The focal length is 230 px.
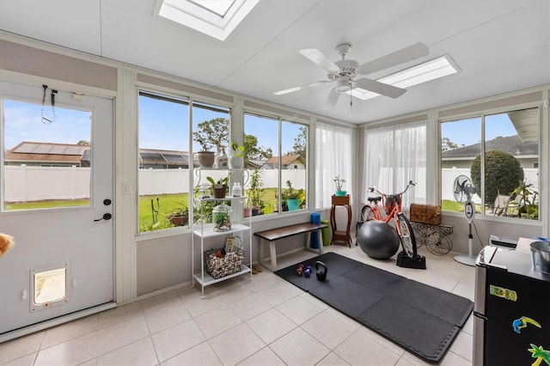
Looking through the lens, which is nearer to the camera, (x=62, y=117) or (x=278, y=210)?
(x=62, y=117)

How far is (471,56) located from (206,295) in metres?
3.72

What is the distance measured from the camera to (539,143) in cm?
314

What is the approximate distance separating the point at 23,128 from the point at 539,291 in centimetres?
364

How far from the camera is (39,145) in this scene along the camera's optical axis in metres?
2.05

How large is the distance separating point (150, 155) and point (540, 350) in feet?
10.8

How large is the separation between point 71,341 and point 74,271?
1.97 ft

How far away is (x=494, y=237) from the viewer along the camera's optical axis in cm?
311

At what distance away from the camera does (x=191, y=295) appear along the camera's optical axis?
8.59 ft

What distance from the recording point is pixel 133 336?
1945 millimetres

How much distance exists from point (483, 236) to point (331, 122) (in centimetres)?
315

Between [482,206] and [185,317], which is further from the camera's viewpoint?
[482,206]

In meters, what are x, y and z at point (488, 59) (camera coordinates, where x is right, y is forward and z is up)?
(2.16, 2.32, 1.25)

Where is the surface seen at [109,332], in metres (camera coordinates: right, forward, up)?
(-1.44, 2.00, -1.30)

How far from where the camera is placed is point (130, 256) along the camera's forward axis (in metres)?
2.45

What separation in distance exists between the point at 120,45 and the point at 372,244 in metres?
3.91

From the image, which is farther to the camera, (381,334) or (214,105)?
(214,105)

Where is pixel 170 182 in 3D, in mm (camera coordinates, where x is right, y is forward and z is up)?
(-1267, 2781, 5)

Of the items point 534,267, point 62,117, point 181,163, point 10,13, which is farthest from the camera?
point 181,163

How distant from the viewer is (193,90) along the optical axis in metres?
2.89

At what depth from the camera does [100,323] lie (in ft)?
6.91

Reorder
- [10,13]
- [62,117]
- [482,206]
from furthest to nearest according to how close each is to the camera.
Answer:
1. [482,206]
2. [62,117]
3. [10,13]

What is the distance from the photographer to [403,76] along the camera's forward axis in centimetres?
284
